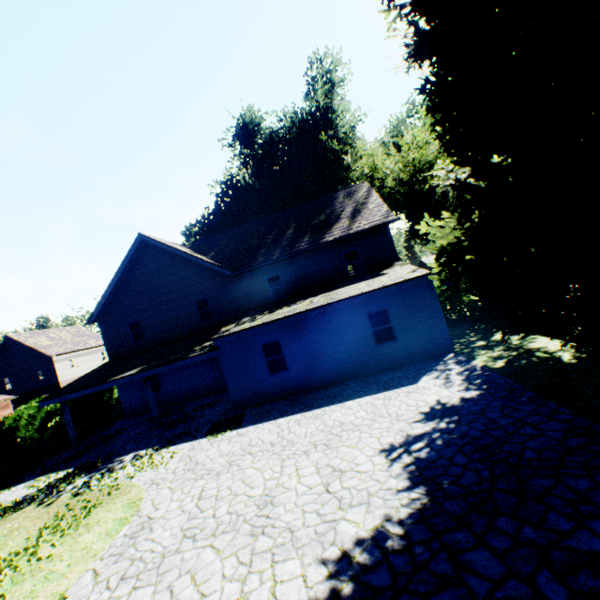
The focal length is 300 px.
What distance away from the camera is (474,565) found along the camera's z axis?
370 cm

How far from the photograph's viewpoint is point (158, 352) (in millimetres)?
17359

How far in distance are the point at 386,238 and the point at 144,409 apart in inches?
759

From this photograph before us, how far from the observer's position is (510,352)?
10422mm

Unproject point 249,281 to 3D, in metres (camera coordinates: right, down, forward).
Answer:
(-3.18, -1.16, 19.05)

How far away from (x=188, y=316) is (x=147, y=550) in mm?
14972

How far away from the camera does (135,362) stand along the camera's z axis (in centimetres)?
1695

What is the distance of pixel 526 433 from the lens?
5883 mm

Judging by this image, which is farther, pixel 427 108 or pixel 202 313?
pixel 202 313

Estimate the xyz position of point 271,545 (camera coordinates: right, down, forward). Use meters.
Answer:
(-0.48, 4.11, 5.03)

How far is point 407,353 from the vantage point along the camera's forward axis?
13.0 metres

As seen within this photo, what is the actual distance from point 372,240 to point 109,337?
1860 centimetres

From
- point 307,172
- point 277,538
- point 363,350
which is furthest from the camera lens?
point 307,172

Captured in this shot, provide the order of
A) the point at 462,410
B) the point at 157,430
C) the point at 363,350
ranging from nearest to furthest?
the point at 462,410
the point at 363,350
the point at 157,430

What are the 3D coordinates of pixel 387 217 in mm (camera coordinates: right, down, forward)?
(5227, -4948, 17891)

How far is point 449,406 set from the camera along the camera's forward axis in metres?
7.93

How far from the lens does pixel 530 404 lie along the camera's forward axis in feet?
22.5

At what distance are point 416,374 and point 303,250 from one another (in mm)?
9924

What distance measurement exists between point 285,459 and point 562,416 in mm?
6186

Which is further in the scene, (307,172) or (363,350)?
(307,172)

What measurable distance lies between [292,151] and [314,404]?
109 feet

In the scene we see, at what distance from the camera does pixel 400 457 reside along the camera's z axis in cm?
638

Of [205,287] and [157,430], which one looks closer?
[157,430]
